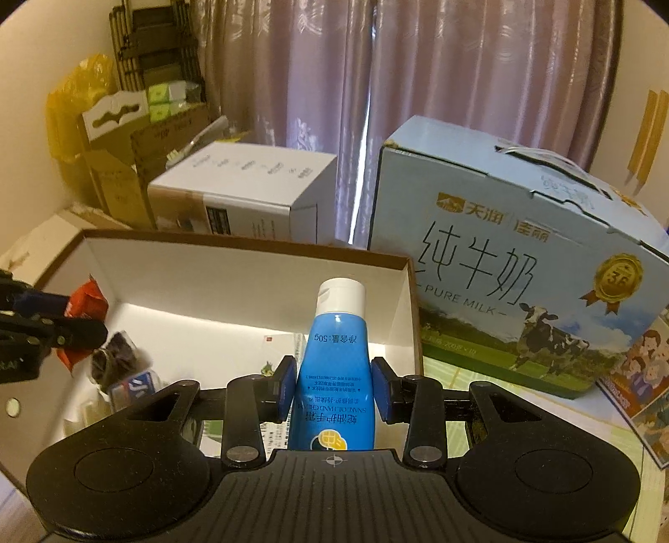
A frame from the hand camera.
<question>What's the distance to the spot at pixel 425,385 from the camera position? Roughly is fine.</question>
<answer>4 inches.</answer>
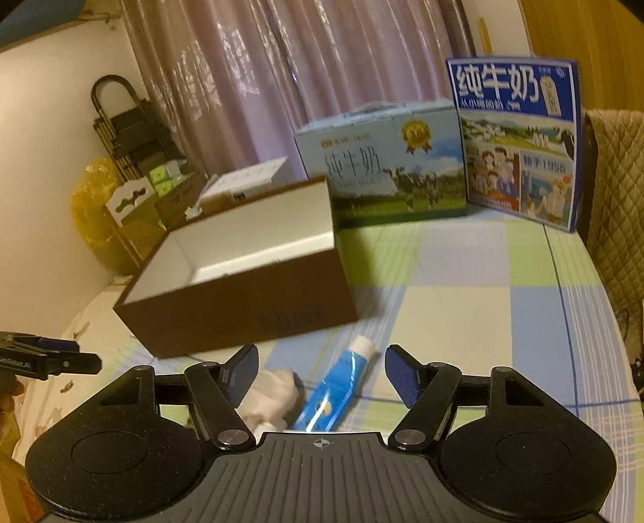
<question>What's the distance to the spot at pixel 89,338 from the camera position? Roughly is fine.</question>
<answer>44 inches.</answer>
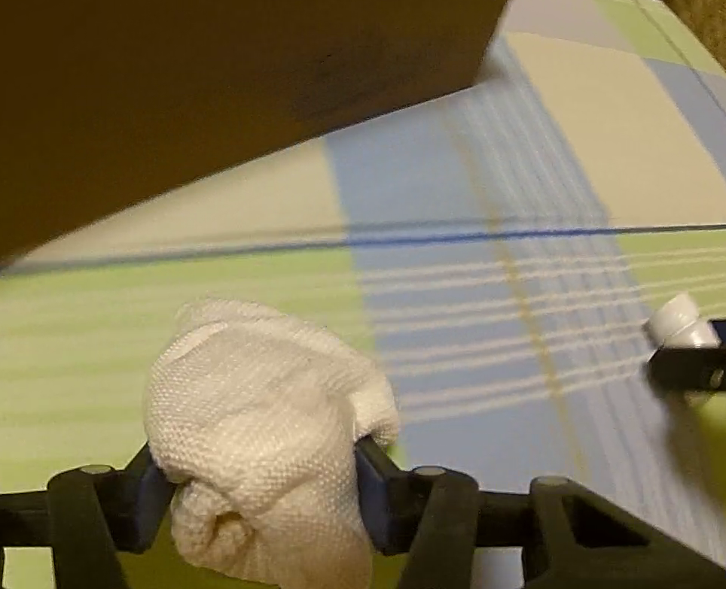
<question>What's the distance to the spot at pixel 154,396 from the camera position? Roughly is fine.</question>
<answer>5 inches.</answer>
